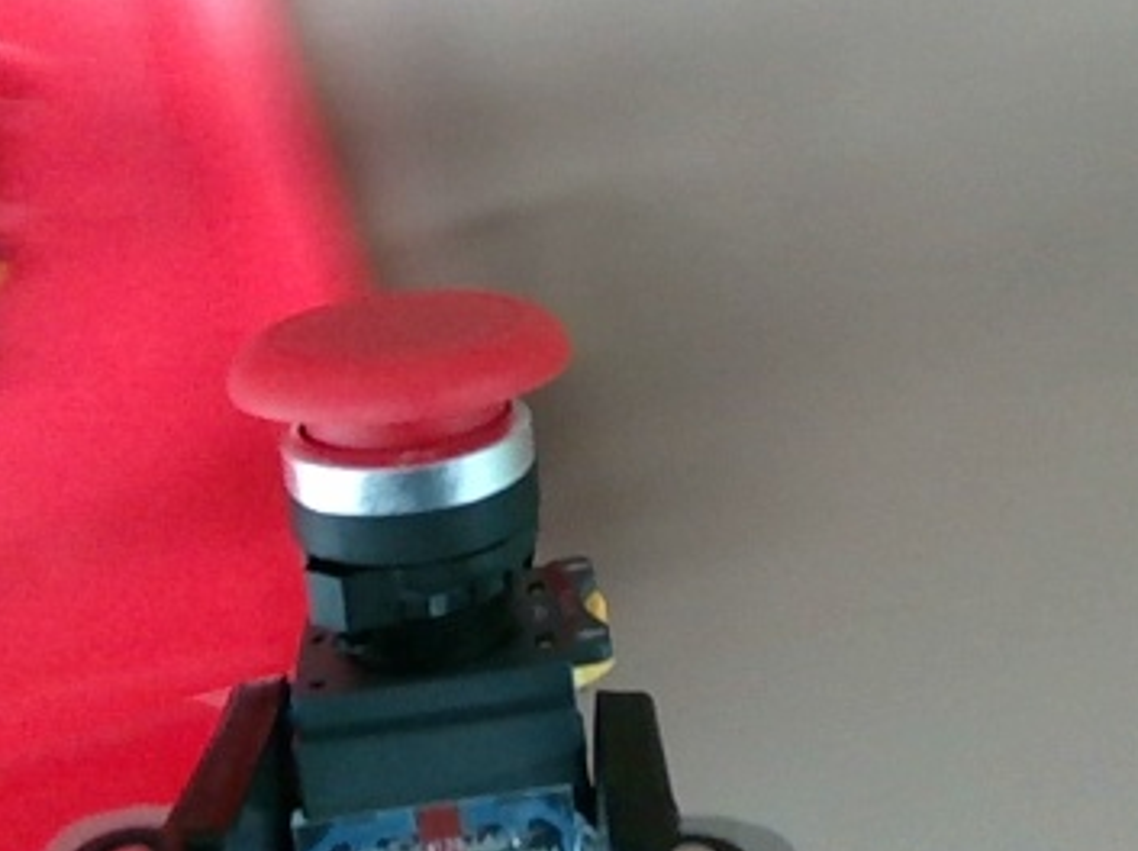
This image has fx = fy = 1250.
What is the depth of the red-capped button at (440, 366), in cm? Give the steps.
Actual span ≈ 4.1 cm
Endpoints: (229, 380), (567, 359)
Apparent span = √((567 − 229)² + (380 − 359)²) = 339 px
Distance = focal length × actual span / apparent span = 1250 × 4.1 / 339 = 15.1 cm
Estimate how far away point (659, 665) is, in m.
0.312
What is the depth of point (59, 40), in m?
0.257
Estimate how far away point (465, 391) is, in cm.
14.5
